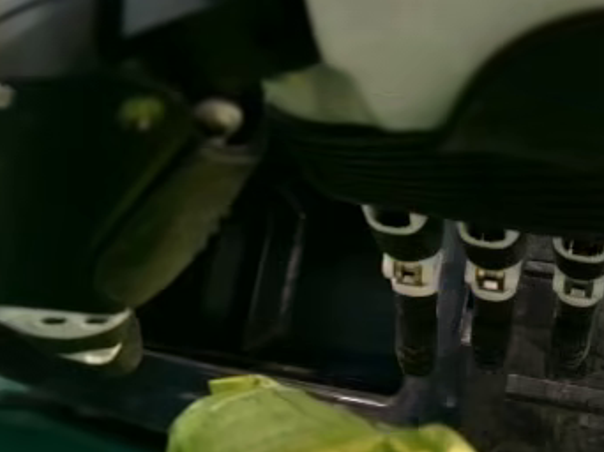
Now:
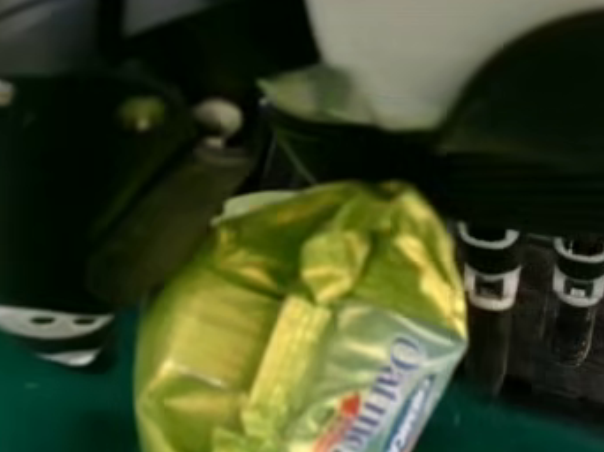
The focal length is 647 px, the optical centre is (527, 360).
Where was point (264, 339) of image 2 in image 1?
out of view
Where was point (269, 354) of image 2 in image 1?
out of view
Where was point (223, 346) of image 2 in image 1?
out of view
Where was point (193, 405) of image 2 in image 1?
out of view
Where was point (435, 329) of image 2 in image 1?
out of view
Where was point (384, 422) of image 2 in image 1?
out of view
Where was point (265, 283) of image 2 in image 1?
out of view
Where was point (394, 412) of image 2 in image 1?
out of view
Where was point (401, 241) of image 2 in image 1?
out of view
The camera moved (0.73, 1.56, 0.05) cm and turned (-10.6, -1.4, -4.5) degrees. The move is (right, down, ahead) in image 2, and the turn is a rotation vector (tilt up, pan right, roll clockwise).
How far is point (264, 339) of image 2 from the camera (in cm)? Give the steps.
Match in image 1: out of view, so can't triangulate
Depth by eye ≈ 8.3 cm
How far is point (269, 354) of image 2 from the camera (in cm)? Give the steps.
Match in image 1: out of view, so can't triangulate
Depth by eye ≈ 8.0 cm
